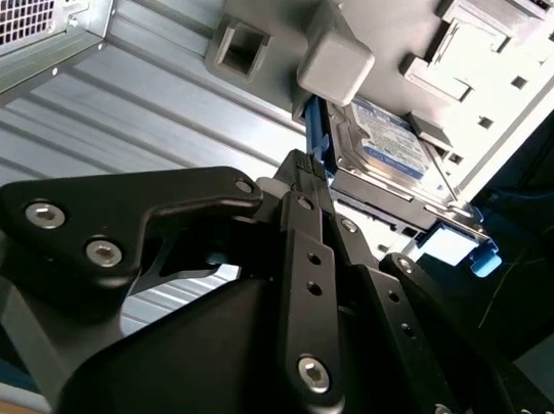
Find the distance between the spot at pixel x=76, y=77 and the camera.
About 34.2 centimeters.
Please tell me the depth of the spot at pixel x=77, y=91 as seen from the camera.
I'd say 34.9 centimeters.
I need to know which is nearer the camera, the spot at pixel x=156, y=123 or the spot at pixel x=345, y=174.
The spot at pixel x=345, y=174 is closest.
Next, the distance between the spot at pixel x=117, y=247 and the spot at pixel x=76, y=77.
They're about 32.5 centimeters apart.
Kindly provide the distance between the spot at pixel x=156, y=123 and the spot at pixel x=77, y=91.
roughly 7.1 centimeters
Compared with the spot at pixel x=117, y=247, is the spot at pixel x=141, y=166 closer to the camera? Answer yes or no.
No.
